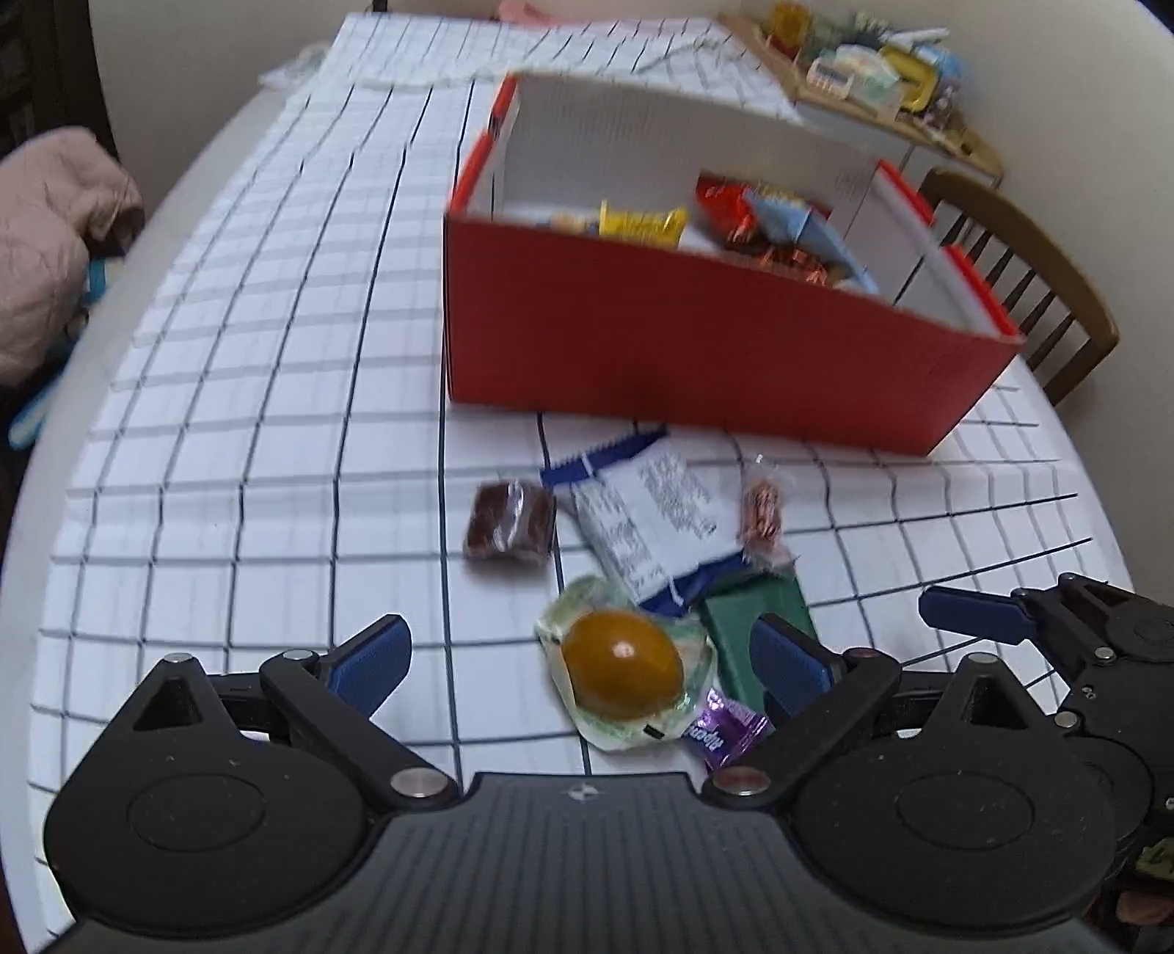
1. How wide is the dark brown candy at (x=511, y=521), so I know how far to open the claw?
34 mm
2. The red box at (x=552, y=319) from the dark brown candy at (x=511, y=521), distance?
83 mm
